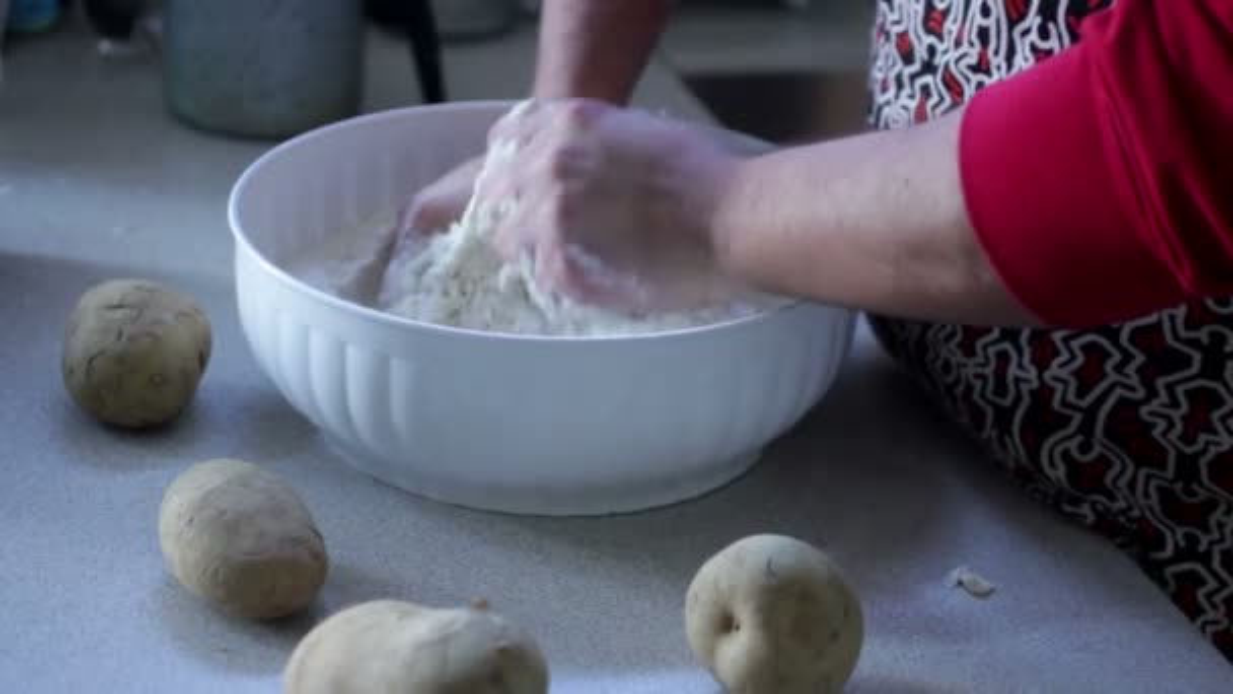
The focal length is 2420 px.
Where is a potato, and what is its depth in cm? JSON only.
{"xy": [242, 540], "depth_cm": 113.1}
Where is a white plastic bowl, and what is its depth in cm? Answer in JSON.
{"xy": [497, 382], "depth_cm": 117.1}
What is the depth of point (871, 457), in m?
1.339
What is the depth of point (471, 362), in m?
1.169
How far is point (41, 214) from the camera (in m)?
1.552
